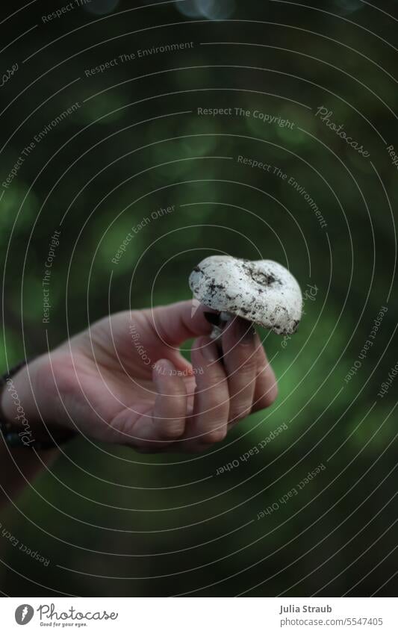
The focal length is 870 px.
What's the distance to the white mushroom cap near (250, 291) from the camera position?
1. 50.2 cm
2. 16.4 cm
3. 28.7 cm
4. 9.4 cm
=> 1.
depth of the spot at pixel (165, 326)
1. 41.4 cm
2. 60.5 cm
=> 2.
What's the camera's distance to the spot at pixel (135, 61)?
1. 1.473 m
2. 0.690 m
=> 2.
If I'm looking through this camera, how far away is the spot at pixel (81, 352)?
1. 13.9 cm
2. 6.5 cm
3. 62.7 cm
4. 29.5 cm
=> 3.
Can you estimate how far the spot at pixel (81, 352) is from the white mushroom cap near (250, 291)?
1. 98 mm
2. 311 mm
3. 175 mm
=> 3.
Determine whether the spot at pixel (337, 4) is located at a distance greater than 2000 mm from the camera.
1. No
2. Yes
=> 1.
